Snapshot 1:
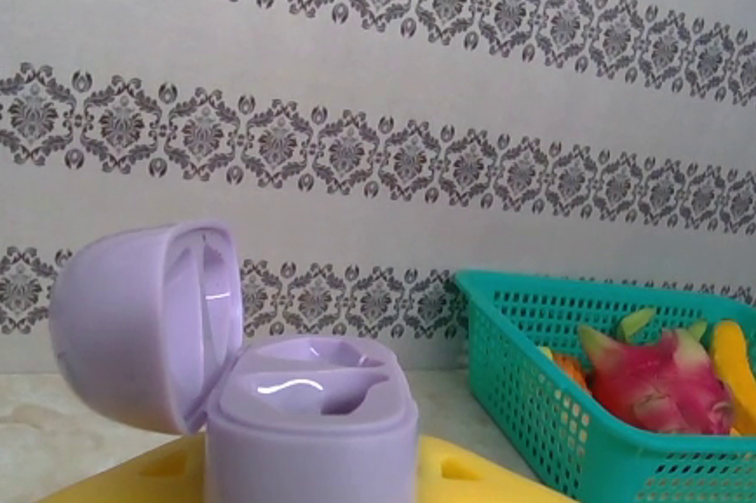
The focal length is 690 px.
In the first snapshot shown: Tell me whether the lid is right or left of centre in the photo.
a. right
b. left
b
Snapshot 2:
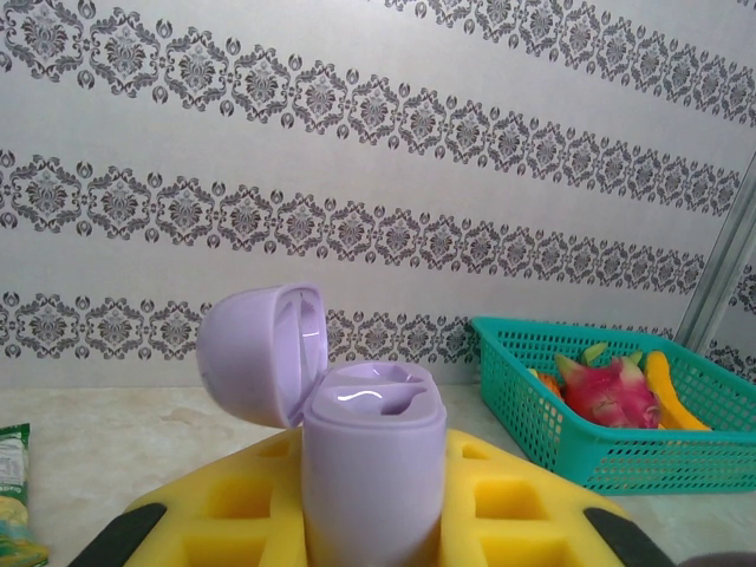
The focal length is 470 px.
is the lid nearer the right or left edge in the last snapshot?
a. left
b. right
a
